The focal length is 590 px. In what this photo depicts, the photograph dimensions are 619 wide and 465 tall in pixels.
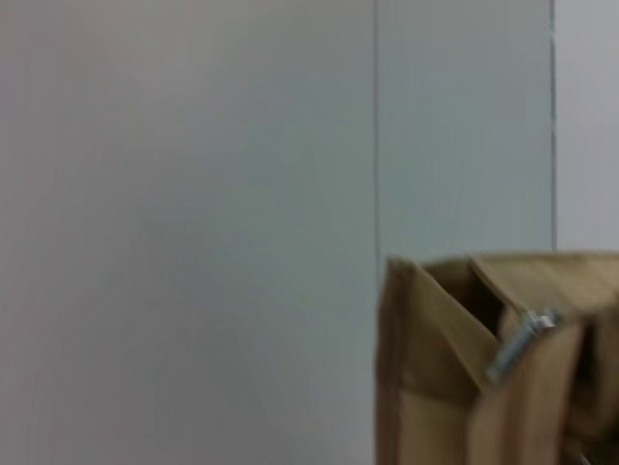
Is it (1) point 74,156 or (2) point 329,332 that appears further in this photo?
(2) point 329,332

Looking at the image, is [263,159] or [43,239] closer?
[43,239]

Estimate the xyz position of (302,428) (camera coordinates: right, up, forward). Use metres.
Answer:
(-0.001, -0.176, 0.539)

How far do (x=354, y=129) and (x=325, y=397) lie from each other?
258mm

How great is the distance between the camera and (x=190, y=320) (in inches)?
18.05

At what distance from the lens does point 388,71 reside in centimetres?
60.4

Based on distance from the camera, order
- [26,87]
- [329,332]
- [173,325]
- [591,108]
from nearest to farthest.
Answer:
[26,87], [173,325], [329,332], [591,108]

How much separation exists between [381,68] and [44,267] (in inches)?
14.76

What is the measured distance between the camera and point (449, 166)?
684 millimetres

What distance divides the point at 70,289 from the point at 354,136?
0.300 m

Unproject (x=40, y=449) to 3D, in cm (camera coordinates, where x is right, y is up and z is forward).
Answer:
(-17.6, -14.4, 39.8)

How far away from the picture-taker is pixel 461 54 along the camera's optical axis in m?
0.693

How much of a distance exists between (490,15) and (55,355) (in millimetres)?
624

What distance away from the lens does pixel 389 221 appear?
2.011 ft

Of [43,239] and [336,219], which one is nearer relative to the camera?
[43,239]

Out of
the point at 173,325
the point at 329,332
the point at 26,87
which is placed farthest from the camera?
the point at 329,332

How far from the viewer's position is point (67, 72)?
15.32 inches

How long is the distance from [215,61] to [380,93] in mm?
201

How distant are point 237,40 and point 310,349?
0.907ft

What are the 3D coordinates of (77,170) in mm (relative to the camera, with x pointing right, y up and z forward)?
(-151, 44, 398)

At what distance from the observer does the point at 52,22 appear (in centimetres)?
38.3

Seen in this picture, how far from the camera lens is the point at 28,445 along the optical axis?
15.36 inches

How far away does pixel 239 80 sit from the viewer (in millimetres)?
476
